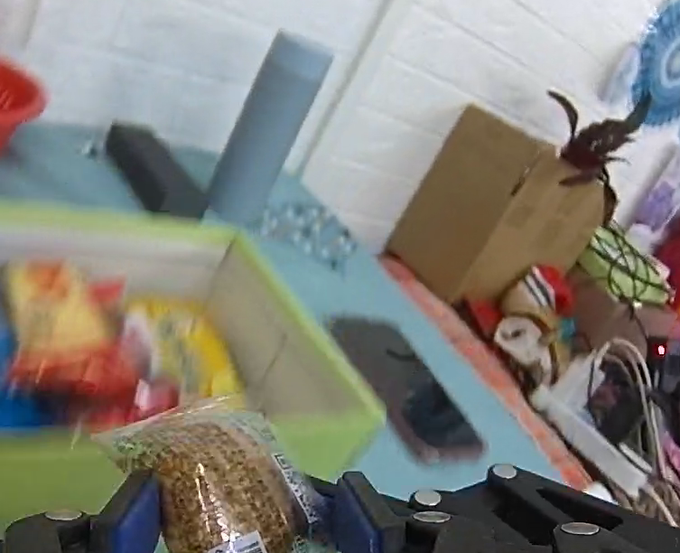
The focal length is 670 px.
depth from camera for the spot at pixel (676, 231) 154.6 cm
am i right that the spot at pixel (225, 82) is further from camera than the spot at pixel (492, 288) no
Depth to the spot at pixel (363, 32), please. 78.9 cm
